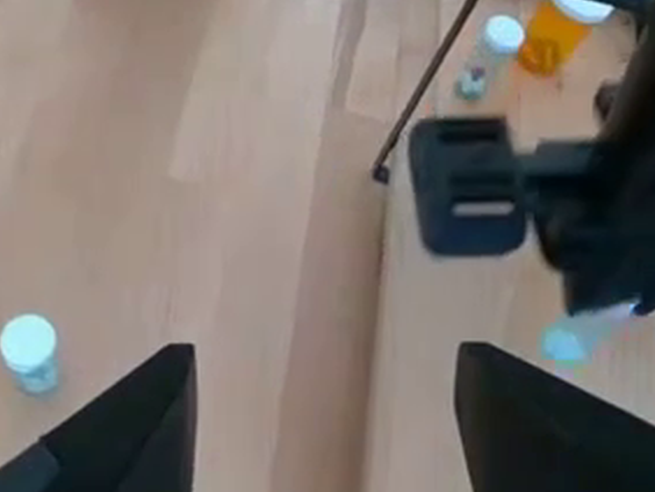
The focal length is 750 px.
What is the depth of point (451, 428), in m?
0.391
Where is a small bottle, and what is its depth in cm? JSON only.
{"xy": [502, 35], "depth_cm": 49.7}
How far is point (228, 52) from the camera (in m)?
0.534
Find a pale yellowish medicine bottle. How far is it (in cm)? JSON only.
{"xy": [565, 17], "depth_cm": 52.8}
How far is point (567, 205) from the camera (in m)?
0.255
